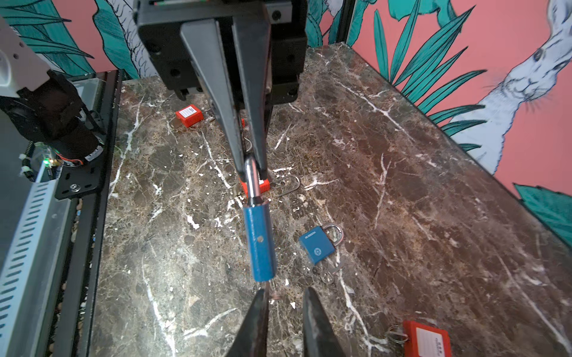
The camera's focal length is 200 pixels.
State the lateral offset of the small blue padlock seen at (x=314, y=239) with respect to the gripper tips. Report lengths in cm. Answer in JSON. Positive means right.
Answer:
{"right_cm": 5.1}
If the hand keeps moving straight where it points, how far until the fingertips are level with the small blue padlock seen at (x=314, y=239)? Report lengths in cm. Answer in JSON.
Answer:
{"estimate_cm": 18.1}
